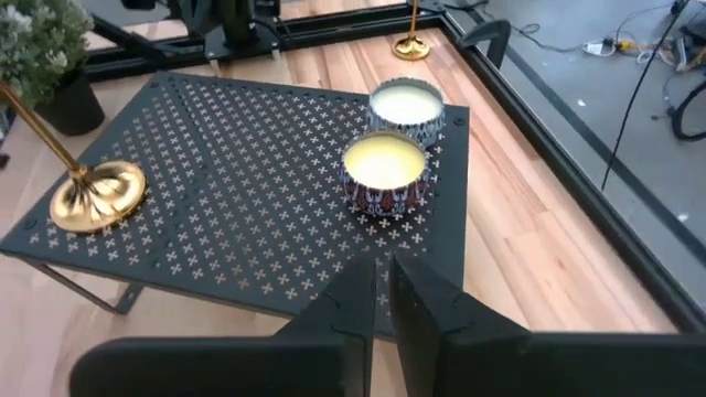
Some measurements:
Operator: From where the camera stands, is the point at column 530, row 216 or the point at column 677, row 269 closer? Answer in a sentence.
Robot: It looks like the point at column 530, row 216 is nearer.
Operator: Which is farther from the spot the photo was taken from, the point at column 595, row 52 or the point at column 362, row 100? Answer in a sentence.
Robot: The farther one is the point at column 595, row 52.
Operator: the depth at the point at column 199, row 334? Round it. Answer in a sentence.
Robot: It's roughly 35 cm from the lens.
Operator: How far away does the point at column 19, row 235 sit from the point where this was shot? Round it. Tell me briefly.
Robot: About 26 cm.
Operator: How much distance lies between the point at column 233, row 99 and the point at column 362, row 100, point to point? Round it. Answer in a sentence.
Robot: I'd say 12 cm.
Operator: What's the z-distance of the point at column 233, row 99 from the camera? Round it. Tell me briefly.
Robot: 34 cm or so.
